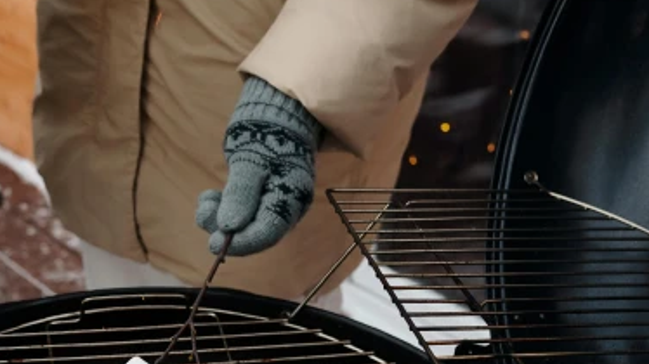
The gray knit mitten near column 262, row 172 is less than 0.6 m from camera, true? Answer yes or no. no
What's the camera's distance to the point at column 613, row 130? 138.3 cm
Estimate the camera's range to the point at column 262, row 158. 133.7 cm
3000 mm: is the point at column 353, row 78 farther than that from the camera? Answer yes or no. no
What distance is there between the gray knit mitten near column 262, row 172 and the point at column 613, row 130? 31.8 cm
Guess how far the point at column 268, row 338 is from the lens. 140.9 cm
